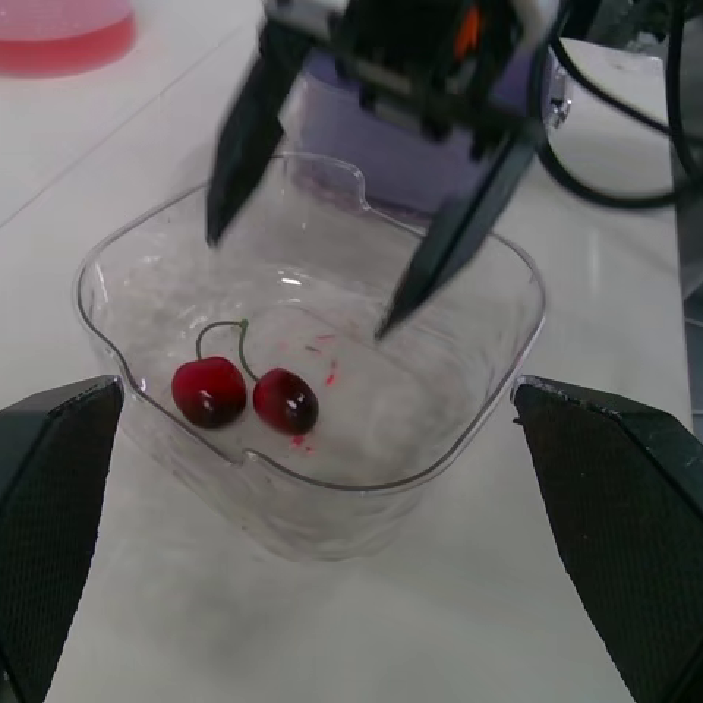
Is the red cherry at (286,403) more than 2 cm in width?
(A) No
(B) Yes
(B)
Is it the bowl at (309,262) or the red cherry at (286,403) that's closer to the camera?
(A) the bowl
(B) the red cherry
(B)
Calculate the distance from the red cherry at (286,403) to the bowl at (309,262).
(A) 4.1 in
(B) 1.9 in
(A)
